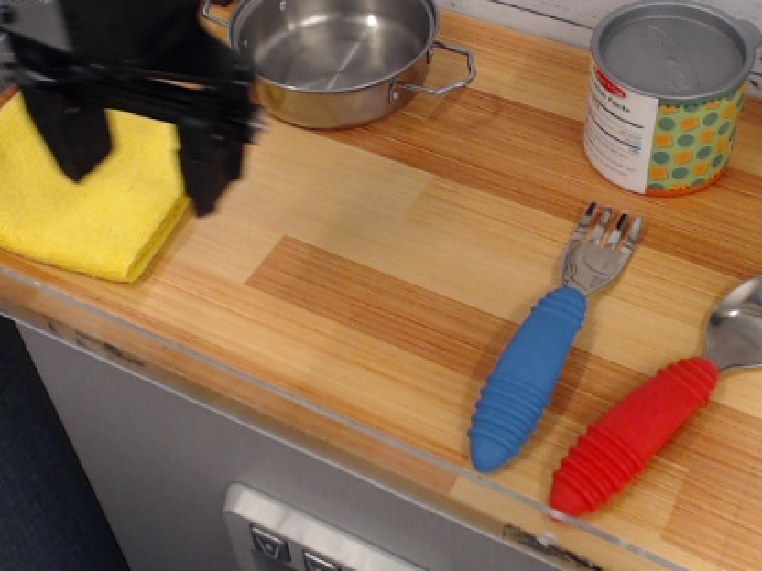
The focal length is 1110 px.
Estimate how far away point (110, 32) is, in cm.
36.7
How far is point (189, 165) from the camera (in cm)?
39.5
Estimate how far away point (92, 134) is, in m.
0.431
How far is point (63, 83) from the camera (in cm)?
40.3
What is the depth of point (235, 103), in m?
0.383
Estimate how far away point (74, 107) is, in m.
0.421
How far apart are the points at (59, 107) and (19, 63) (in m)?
0.021
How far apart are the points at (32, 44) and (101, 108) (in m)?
0.041
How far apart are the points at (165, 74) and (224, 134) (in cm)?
3.1
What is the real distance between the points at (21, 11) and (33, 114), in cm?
3.7
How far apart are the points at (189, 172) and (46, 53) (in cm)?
6.6
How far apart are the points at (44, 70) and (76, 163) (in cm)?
4.2
